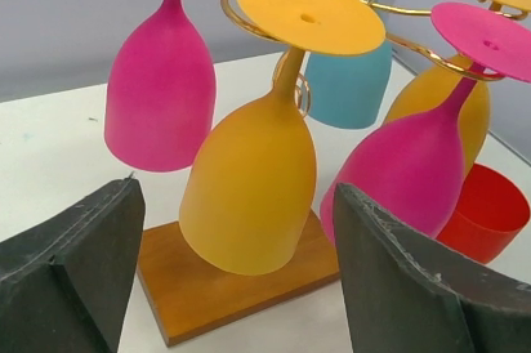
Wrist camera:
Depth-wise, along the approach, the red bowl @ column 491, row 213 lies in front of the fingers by 0.16 m.
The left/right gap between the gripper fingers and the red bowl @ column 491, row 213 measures 0.23 m to the right.
